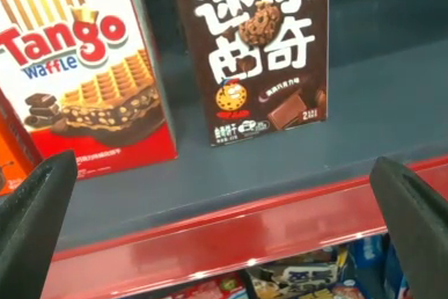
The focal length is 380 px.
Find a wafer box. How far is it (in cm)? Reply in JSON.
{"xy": [56, 27], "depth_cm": 20.9}
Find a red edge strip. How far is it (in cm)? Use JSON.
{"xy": [256, 232], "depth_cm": 23.9}
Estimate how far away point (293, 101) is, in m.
0.261
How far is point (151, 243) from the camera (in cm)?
23.8
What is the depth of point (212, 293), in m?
0.531
